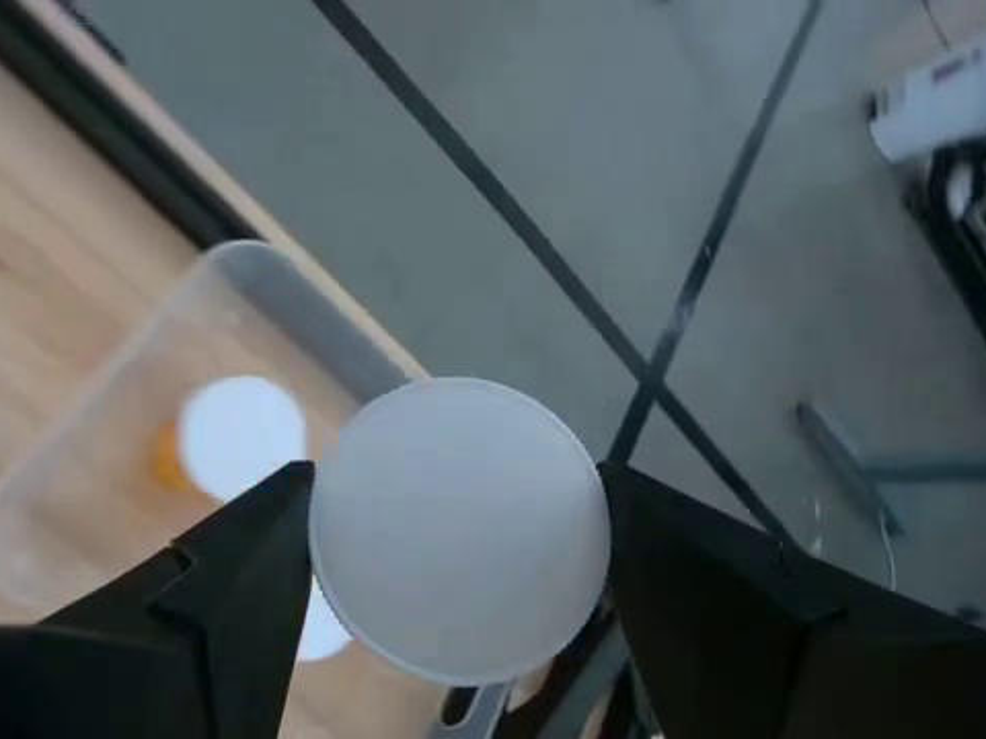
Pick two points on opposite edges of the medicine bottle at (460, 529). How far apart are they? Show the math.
True size ≈ 4.4 cm
Opposite edges: (460, 378), (460, 684)
Apparent size = 684 - 378 = 306 px
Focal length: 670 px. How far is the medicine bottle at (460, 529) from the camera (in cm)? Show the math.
Depth = focal length × true size / apparent size = 670 × 4.4 / 306 = 9.6 cm
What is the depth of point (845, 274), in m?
2.73
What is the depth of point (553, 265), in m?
1.73
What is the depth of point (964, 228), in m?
3.40
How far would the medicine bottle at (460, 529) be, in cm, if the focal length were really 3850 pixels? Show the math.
Depth = focal length × true size / apparent size = 3850 × 4.4 / 306 = 55.4 cm
